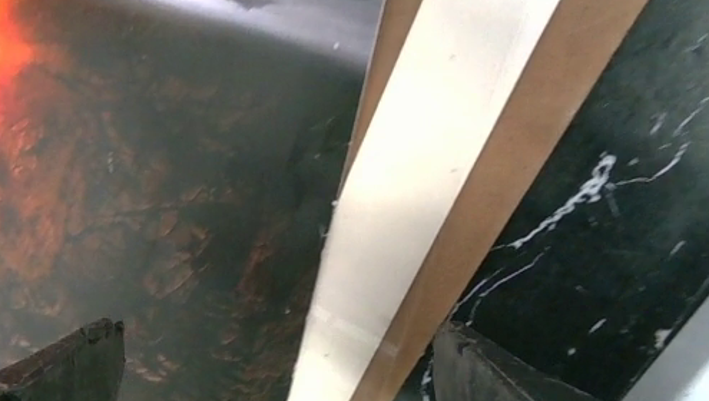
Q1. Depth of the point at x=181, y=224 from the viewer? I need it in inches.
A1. Close to 6.9 inches.

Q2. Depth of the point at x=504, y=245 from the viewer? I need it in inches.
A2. Close to 5.6 inches.

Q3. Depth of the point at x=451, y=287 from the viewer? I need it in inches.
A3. Close to 5.8 inches.

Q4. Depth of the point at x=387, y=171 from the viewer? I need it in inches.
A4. Close to 5.8 inches.

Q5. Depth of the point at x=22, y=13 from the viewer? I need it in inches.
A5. Close to 7.1 inches.

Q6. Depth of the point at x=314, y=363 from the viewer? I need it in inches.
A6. Close to 6.6 inches.

